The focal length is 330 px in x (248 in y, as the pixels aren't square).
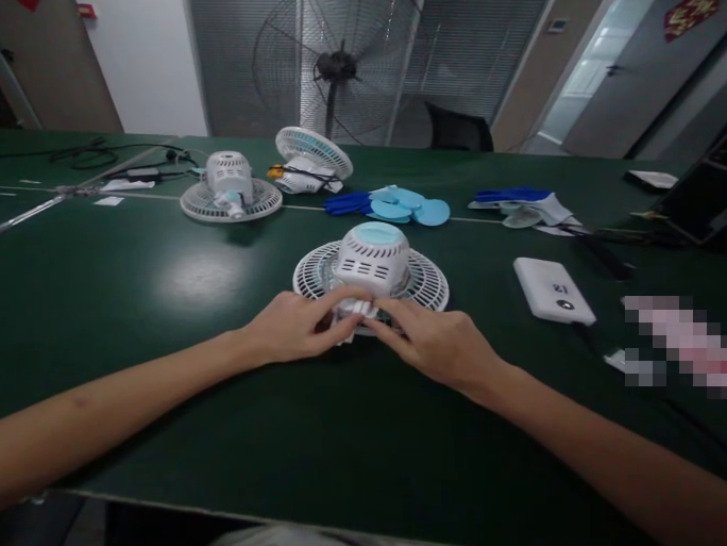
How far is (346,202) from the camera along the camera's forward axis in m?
0.72

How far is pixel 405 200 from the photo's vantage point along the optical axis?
74.2 centimetres

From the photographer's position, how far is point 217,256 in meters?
0.66

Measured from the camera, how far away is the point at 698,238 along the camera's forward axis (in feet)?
2.68

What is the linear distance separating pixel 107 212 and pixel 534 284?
0.83 metres

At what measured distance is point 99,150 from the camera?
876 mm

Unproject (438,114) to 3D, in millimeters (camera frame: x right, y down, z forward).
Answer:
(370, -1022, 1546)

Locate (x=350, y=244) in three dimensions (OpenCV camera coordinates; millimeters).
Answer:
(-18, -46, 400)

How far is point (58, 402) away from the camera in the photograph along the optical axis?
0.27m

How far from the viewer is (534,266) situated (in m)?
0.59

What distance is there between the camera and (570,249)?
2.356 ft

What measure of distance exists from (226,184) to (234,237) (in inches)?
5.31

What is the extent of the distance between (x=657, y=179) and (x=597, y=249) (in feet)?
2.23

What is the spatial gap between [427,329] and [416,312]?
2.3cm

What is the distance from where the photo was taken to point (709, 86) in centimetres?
305.2

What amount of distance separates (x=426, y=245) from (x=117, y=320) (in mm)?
708

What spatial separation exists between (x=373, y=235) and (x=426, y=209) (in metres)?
0.37

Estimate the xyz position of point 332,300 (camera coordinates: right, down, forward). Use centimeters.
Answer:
(-3.5, 3.7, 36.4)
